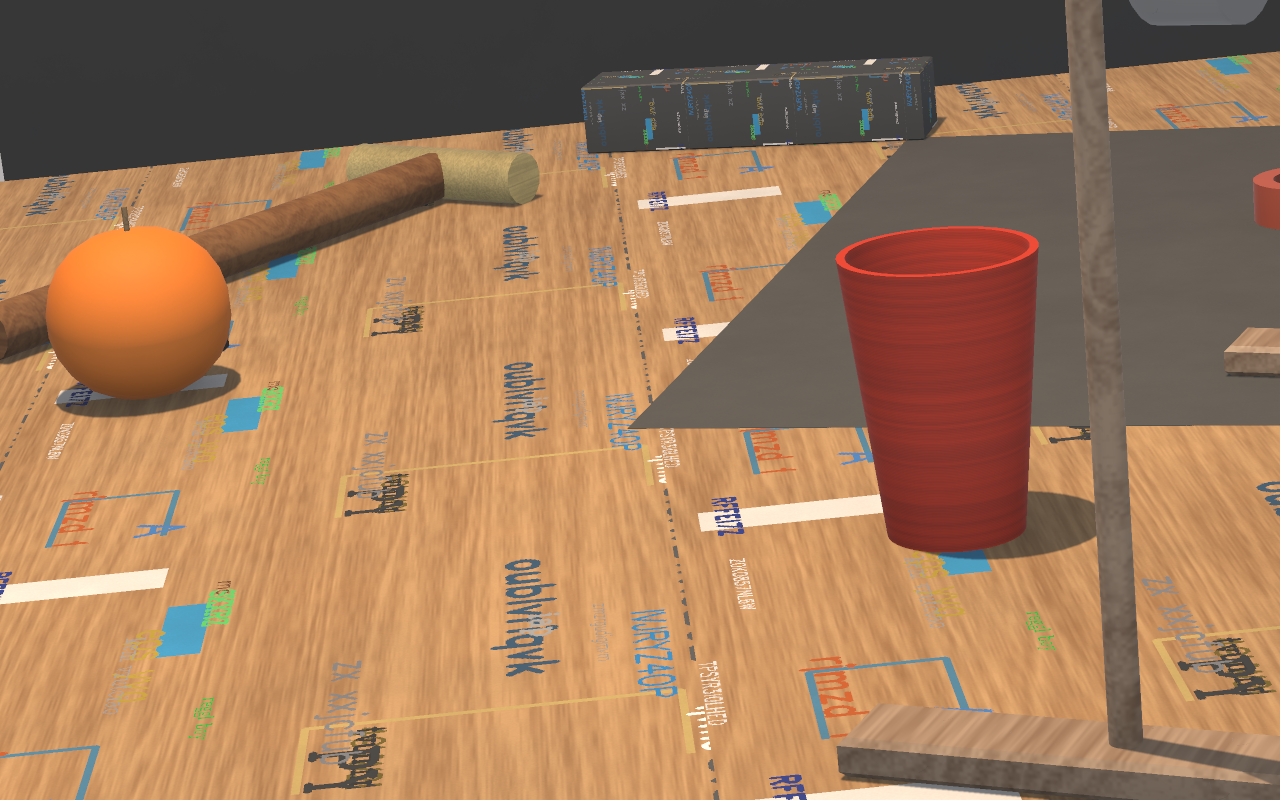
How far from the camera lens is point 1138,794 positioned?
87.9cm

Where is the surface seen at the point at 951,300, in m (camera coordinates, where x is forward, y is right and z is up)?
(1.061, 0.102, 0.032)

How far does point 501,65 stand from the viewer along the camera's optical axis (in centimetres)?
201.1

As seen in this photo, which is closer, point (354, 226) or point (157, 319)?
point (157, 319)

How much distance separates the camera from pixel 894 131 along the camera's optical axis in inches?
68.67

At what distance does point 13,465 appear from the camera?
1.305 meters

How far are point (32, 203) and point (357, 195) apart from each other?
25.3 cm

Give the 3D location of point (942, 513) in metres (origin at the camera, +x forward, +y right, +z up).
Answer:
(1.090, 0.101, -0.038)

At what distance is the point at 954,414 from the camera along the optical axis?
1076 millimetres

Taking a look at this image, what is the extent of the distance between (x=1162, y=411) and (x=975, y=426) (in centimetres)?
17.1

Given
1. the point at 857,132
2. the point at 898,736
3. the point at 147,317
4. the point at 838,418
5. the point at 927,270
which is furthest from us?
the point at 857,132

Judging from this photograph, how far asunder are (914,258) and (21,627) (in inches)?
13.06

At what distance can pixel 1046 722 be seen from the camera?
912 millimetres

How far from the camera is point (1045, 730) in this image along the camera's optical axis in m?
0.906

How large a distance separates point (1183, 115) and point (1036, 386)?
50.7 cm

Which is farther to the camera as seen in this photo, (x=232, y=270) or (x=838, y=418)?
(x=232, y=270)

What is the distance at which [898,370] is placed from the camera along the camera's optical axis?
1.076 meters

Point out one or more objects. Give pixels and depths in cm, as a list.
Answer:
- cup (946, 379): 107.1 cm
- box (760, 105): 175.9 cm
